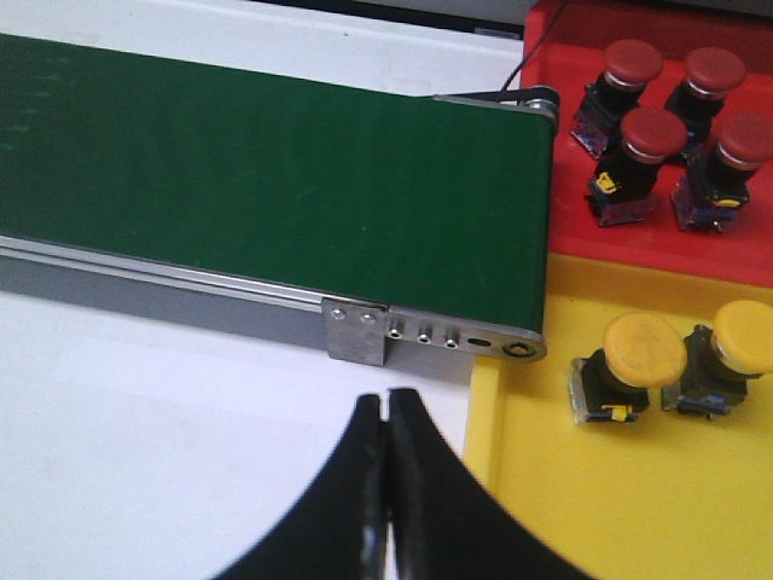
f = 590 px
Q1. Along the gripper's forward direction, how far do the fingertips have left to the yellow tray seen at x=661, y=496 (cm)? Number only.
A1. 15.9

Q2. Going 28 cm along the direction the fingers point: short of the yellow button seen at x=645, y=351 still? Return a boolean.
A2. False

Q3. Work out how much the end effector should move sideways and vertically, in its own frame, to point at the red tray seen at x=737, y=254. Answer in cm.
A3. 23.0 right and 5.5 down

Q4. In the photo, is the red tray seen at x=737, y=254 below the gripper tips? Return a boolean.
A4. False

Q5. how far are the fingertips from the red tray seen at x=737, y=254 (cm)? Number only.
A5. 36.7

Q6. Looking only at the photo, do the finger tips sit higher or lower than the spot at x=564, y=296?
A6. Lower

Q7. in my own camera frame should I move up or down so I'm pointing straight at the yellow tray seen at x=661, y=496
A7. down

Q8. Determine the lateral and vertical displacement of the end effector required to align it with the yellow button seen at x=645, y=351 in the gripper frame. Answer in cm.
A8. 11.7 right and 5.8 down

